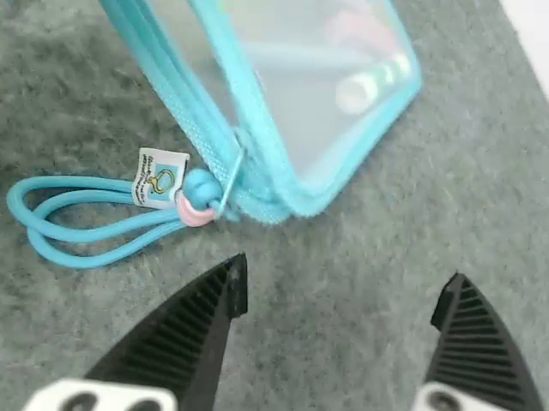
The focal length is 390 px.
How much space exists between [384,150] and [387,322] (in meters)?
0.117

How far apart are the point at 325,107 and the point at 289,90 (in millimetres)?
27

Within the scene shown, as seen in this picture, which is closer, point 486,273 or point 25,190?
point 25,190

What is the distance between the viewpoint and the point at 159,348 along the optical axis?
3.47 inches

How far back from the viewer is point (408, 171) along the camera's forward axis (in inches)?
11.02

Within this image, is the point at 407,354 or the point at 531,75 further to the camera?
the point at 531,75

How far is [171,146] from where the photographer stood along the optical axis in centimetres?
20.9

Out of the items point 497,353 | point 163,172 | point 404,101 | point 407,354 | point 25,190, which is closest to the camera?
point 497,353

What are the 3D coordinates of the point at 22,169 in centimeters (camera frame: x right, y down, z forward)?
(-12.1, -1.7, 18.0)

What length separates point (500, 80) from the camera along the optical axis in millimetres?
346

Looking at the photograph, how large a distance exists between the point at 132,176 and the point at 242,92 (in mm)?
85

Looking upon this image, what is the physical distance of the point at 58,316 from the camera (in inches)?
7.05

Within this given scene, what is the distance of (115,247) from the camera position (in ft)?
0.629

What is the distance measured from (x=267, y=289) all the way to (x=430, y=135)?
0.179 metres

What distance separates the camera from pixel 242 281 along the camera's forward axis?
122 mm

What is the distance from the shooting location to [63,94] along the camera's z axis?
19.0cm

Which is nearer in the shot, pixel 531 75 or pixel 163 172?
pixel 163 172

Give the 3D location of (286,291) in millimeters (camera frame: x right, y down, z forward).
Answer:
(2, 51, 227)

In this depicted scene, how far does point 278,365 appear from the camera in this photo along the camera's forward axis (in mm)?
220

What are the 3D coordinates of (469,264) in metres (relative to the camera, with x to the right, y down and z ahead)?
(0.142, 0.044, 0.295)

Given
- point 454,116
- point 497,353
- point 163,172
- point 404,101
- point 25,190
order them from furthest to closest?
point 454,116
point 404,101
point 163,172
point 25,190
point 497,353

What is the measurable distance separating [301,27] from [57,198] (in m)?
0.175

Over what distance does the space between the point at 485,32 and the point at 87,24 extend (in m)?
0.322
